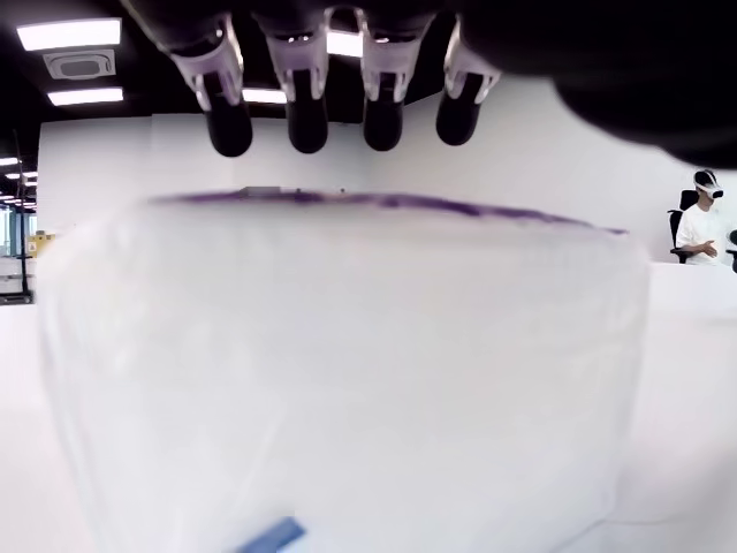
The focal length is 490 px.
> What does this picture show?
A large whitish object with a purple upper edge fills the view beneath a robot hand's black-tipped fingers, in a bright room where a person in a headset sits at the far right.
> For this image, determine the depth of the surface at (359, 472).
Approximately 56 millimetres
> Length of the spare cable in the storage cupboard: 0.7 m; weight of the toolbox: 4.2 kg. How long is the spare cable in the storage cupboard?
0.7 m
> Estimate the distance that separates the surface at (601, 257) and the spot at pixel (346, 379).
Approximately 46 millimetres
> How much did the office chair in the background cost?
I can't tell the chair's price from the photo.
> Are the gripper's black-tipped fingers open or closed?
The fingers look open, extended with nothing gripped between them.
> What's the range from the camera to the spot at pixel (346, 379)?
Approximately 54 millimetres
